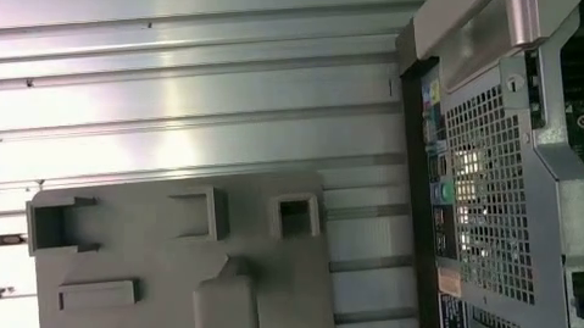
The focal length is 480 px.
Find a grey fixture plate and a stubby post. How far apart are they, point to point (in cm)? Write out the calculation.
Grey fixture plate: pixel (127, 245), depth ≈ 35.7 cm
Stubby post: pixel (224, 304), depth ≈ 22.2 cm
Offset across the image ≈ 8.7 cm
Depth offset = 35.7 - 22.2 = 13.5 cm
Distance = √(offset across the image² + depth offset²) = √(8.7² + 13.5²) = 16.1 cm
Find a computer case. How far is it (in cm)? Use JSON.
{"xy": [493, 196], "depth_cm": 26.2}
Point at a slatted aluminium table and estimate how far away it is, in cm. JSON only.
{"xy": [188, 50], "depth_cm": 37.1}
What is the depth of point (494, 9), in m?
0.23
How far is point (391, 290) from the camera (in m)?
0.37
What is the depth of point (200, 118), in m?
0.37
